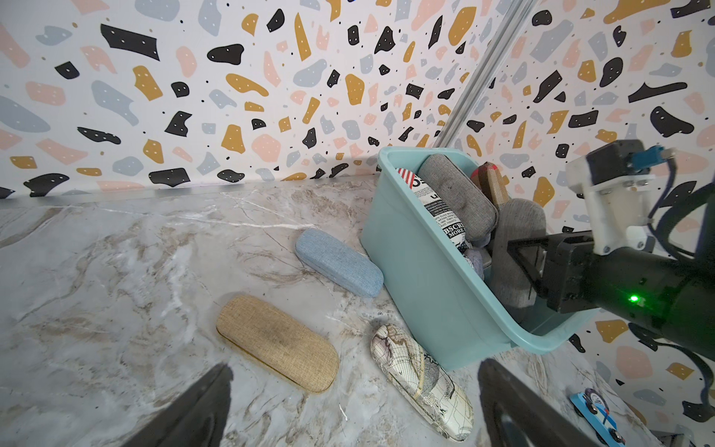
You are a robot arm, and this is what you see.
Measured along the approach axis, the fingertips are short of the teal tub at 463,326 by 16.2 centimeters.
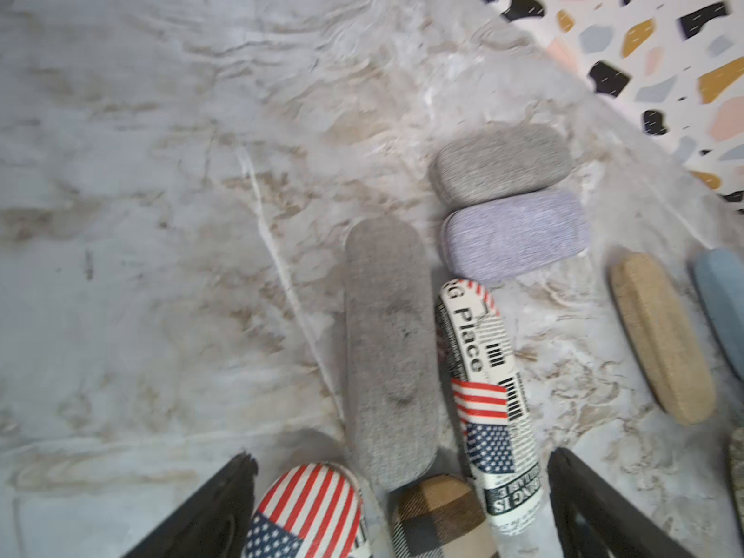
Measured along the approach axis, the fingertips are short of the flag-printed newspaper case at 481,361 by 10.4 centimeters.
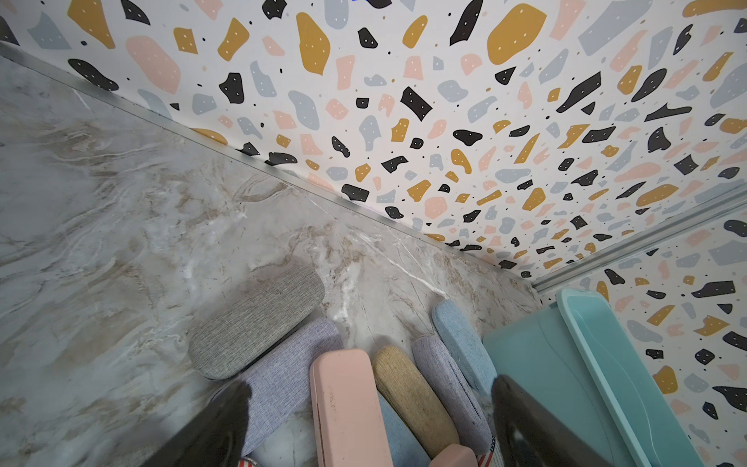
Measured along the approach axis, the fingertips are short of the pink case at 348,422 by 9.4 centimeters.
